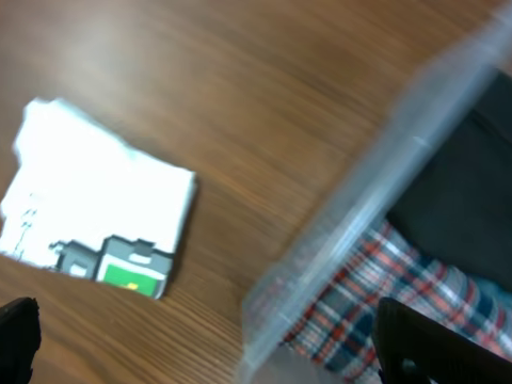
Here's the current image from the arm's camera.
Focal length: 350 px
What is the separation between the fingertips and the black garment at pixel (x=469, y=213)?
The straight-line distance between the gripper tips and the black garment at pixel (x=469, y=213) is 29.3 cm.
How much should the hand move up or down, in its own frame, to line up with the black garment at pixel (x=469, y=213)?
The TCP, moving up or down in the gripper frame to center on the black garment at pixel (x=469, y=213), needs to go 7.0 cm down.
